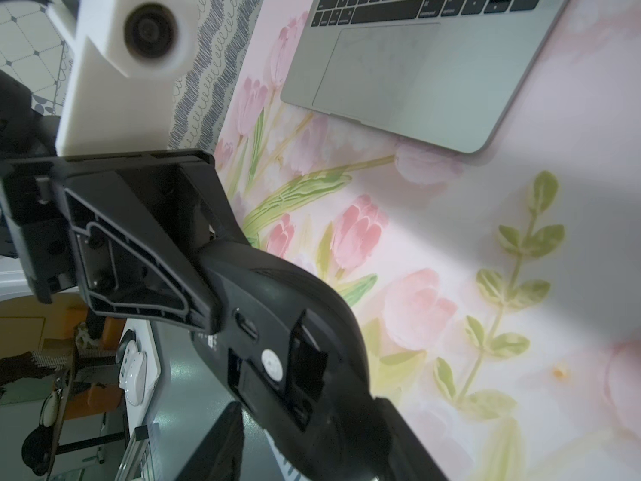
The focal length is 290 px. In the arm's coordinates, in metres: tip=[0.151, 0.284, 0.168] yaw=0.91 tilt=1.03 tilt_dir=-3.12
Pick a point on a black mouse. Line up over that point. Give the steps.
Black mouse: at (276, 312)
Spot straight below the gripper: (307, 416)
Gap right in the picture ≈ 0.003 m
Gap up in the picture ≈ 0.030 m
Picture right, in the arm's axes = (cos(yaw), sin(yaw)) = (cos(0.91), sin(0.91)) = (0.614, 0.790)
Picture up, in the arm's axes = (-sin(yaw), cos(yaw)) = (-0.790, 0.614)
Move = gap right × picture right + gap up × picture up = 0.003 × (0.614, 0.790) + 0.030 × (-0.790, 0.614) = (-0.022, 0.021) m
Goal = tip + move = (0.151, 0.284) + (-0.022, 0.021) = (0.129, 0.305) m
Distance to move = √((-0.022)² + 0.021²) = 0.030 m
Lined up to begin with (within 0.02 m)? 0.030 ≥ 0.02, so no
